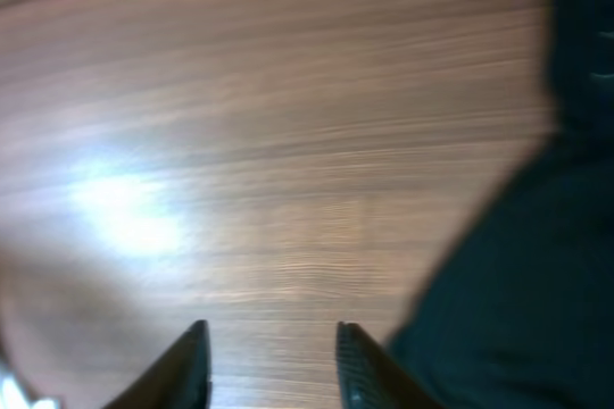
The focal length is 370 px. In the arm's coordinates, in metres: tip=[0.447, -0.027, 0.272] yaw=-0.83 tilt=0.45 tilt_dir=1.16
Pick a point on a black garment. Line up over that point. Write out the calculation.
Black garment: at (524, 336)
Going straight down, the gripper lands at: (338, 232)
Error right in the picture ≈ 0.171 m
Error up in the picture ≈ -0.091 m
Picture right, in the arm's axes = (cos(yaw), sin(yaw)) = (cos(-0.83), sin(-0.83)) = (0.675, -0.738)
Picture up, in the arm's axes = (-sin(yaw), cos(yaw)) = (0.738, 0.675)
Move = error right × picture right + error up × picture up = 0.171 × (0.675, -0.738) + (-0.091) × (0.738, 0.675) = (0.048, -0.188) m
Target = tip + move = (0.447, -0.027) + (0.048, -0.188) = (0.495, -0.215) m
Distance to move = √(0.048² + (-0.188)²) = 0.194 m
Lined up to begin with (within 0.02 m)? 0.194 ≥ 0.02, so no
